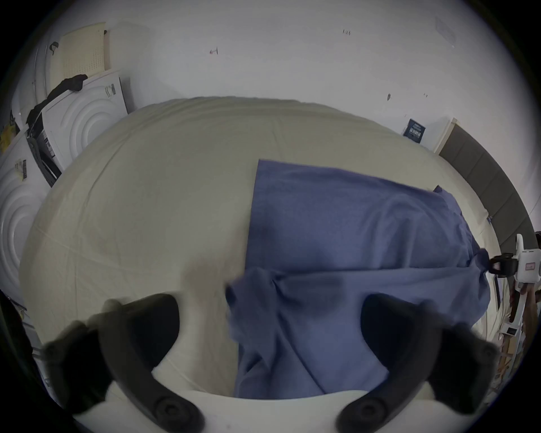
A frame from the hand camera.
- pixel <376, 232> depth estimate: 7.8 inches.
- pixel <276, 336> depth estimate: 4.7 inches.
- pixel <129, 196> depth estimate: 7.9 inches.
